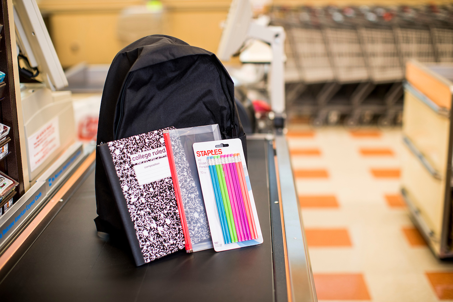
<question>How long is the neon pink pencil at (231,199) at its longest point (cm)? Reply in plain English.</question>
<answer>The length of the neon pink pencil at (231,199) is about 17.9 cm.</answer>
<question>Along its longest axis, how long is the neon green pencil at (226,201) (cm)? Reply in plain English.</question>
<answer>The longest side of the neon green pencil at (226,201) is approximately 17.8 cm.</answer>
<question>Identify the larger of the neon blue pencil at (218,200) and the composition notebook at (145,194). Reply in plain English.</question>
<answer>Out of the neon blue pencil at (218,200) and the composition notebook at (145,194), the one that is bigger in person is the composition notebook.</answer>
